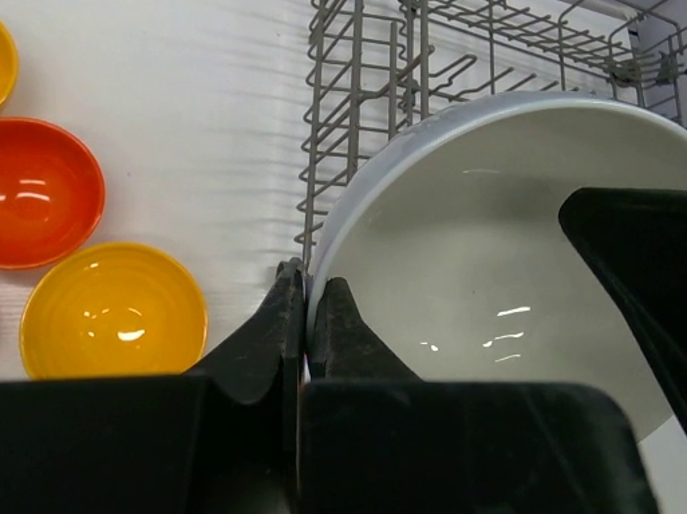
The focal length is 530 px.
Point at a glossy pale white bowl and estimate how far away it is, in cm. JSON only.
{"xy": [462, 268], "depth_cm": 17.2}
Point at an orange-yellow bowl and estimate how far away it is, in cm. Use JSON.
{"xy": [117, 308], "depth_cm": 39.4}
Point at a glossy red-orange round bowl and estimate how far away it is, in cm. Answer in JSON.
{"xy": [12, 186], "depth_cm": 38.5}
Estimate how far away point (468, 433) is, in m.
0.032
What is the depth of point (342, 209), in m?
0.121
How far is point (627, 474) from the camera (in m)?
0.031
